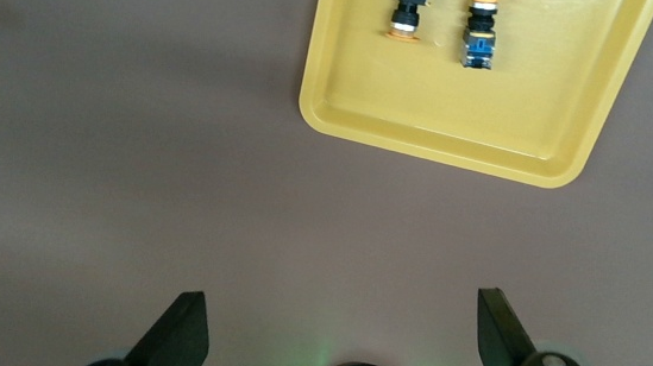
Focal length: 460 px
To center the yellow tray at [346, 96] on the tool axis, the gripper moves 0.6 inches left and 2.1 inches up.
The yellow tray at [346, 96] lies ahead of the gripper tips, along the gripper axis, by 15.0 inches.
